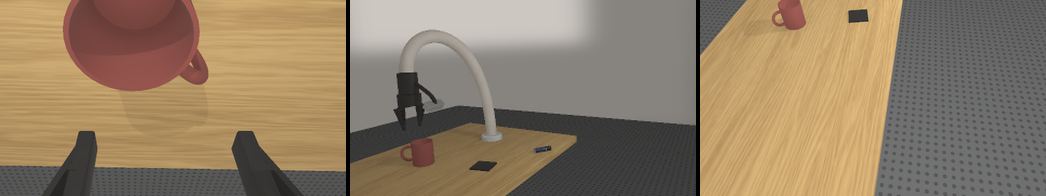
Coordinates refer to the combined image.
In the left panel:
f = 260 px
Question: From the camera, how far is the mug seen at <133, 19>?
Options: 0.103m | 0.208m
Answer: 0.208m

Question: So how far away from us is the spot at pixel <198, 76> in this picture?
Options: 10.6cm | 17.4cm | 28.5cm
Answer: 17.4cm

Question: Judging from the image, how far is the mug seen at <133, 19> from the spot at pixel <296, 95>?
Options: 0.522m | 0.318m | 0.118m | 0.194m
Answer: 0.194m

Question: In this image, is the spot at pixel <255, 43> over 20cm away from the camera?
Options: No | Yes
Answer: Yes

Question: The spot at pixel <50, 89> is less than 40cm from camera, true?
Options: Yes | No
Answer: Yes

